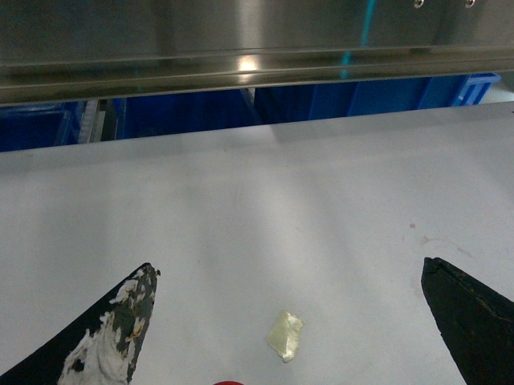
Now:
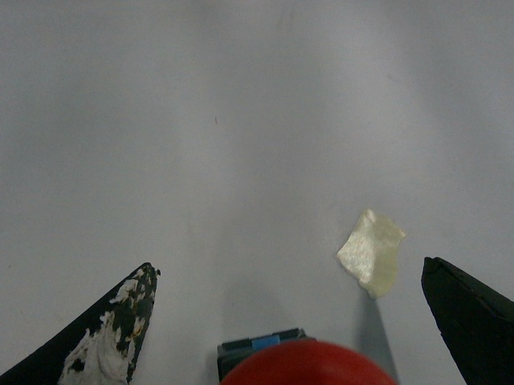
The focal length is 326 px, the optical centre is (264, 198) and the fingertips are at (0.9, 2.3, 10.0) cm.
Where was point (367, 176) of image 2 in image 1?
[283, 290]
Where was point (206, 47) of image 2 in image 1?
[191, 214]
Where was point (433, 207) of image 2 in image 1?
[320, 307]
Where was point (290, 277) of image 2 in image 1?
[240, 352]
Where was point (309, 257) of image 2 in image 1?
[250, 340]
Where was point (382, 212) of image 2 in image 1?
[292, 311]
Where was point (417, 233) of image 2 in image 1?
[311, 323]
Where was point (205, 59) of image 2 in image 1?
[191, 222]
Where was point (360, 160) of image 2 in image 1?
[280, 280]
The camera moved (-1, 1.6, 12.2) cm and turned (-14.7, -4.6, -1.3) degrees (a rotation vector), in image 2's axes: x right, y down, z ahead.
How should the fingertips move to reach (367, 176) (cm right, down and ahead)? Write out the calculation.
Same point in image 1: (283, 290)
Lens distortion: small
Corrected for the turn = (283, 290) rotated by (14.7, 4.6, 1.3) degrees = (307, 205)
Shift in x = 307 - 367 = -60 px
Pixels from centre = 307 - 264 = 43 px
Depth = (focal length * move right - pixels from centre * move ahead) / shift = (326 * (-1) - 43 * 12.2) / (-60) = (-326 - 524.6) / (-60) = -850.6 / (-60) = 14.2 cm
Right of the camera = (x - centre x) * depth / focal length = (367 - 264) * 14.2 / 326 = 4.5 cm
Down from the camera = (y - centre y) * depth / focal length = (176 - 198) * 14.2 / 326 = -1.0 cm
Offset = (right, down, depth) - fingertips = (4.5, -1.0, 14.2) - (0.9, 2.3, 10.0) = (3.6, -3.3, 4.2) cm
Between the fingers? no
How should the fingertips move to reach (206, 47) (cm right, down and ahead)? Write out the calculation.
Same point in image 1: (191, 214)
Lens distortion: small
Corrected for the turn = (191, 214) rotated by (14.7, 4.6, 1.3) degrees = (218, 128)
Shift in y = 128 - 47 = 81 px
Pixels from centre = 128 - 198 = -70 px
Depth = (focal length * move down - pixels from centre * move ahead) / shift = (326 * 1.6 - (-70) * 12.2) / 81 = (521.6 - (-854)) / 81 = 1375.6 / 81 = 17.0 cm
Right of the camera = (x - centre x) * depth / focal length = (206 - 264) * 17.0 / 326 = -3.0 cm
Down from the camera = (y - centre y) * depth / focal length = (47 - 198) * 17.0 / 326 = -7.9 cm
Offset = (right, down, depth) - fingertips = (-3.0, -7.9, 17.0) - (0.9, 2.3, 10.0) = (-3.9, -10.2, 7.0) cm
Between the fingers? no
